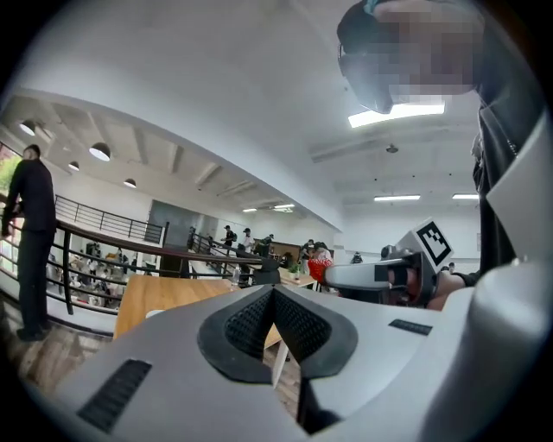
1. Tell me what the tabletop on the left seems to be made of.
It seems to be made of wood or a wood-look board.
2. Camera distance of the point at <331, 107> (feet)?
4.9 feet
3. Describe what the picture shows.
A fisheye view past a grey gripper with black jaws shows a bright, white-walled indoor space with a light brown table, dark railings, a person in dark clothes standing on the left, and someone close by on the right next to a device with a black-and-white marker.
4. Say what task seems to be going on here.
Someone seems to be handling hand-held grippers near a table, though the exact task isn't clear.
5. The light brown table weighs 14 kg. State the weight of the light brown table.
14 kg
6. Along the camera's viewing axis, how much farther is the point at <379, 198> than the spot at <321, 268> (feet)?
7.7 feet
